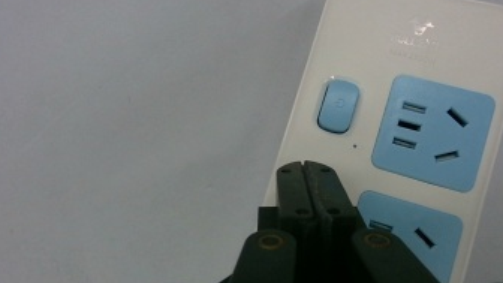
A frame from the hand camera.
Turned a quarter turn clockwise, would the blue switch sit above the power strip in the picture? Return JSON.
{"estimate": "yes"}
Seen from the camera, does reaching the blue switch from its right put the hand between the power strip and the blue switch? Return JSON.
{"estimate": "yes"}
